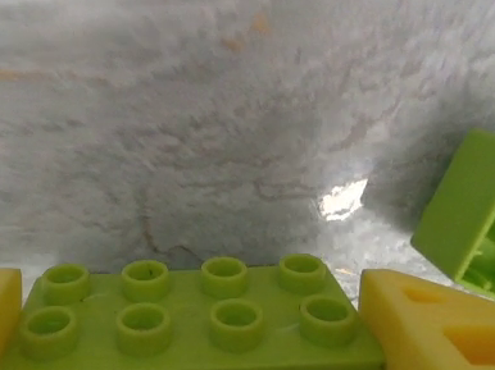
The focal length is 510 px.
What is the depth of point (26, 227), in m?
0.12
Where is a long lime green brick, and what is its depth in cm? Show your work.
Position in the image: (221, 339)
Opposite edges: (14, 336), (372, 336)
Apparent span = 372 − 14 = 358 px
True span ≈ 6.0 cm
Depth = focal length × true span / apparent span = 510 × 6.0 / 358 = 8.5 cm
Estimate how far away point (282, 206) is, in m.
0.12
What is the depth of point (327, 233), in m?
0.12
